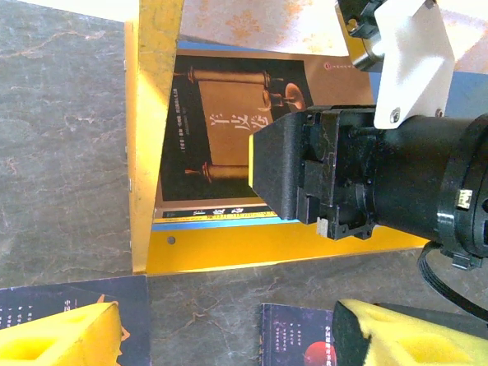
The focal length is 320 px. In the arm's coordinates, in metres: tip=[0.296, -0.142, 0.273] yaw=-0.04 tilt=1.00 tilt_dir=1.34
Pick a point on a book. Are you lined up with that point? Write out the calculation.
Book: pixel (7, 308)
Where the gripper would land, going straight down: (151, 362)
Gap right in the image ~ -0.134 m
Gap up in the image ~ 0.043 m
Image right, in the arm's axes = (cos(yaw), sin(yaw)) = (cos(-0.04), sin(-0.04)) = (0.999, -0.040)
Image up, in the arm's axes = (-sin(yaw), cos(yaw)) = (0.040, 0.999)
Move = gap right * image right + gap up * image up = -0.134 * (0.999, -0.040) + 0.043 * (0.040, 0.999) = (-0.132, 0.048) m
New position = tip + move = (0.296, -0.142) + (-0.132, 0.048) = (0.164, -0.094) m
Distance to move = sqrt((-0.132)**2 + 0.048**2) = 0.140 m
Lined up (within 0.02 m)? 0.140 >= 0.02, so no
